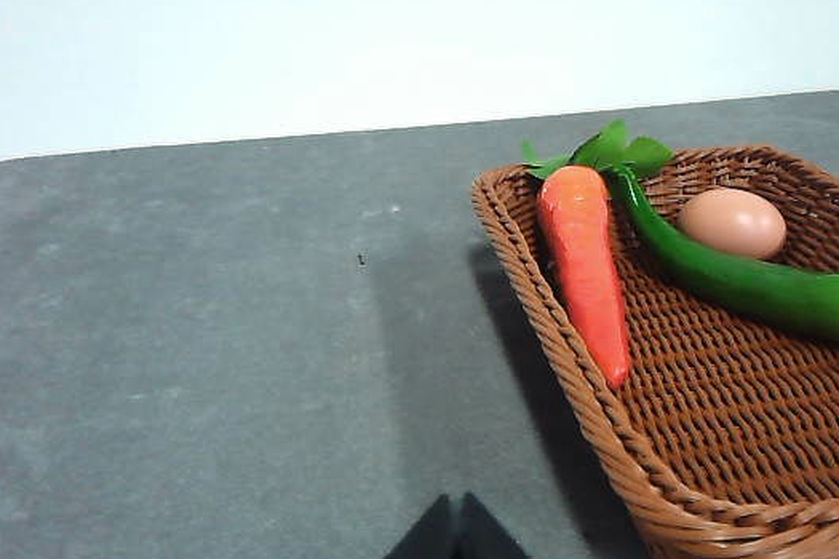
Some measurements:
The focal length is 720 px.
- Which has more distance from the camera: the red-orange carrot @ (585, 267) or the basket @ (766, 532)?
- The red-orange carrot.
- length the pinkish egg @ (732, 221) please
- 5.9 cm.
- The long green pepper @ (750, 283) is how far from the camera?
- 36.8 cm.
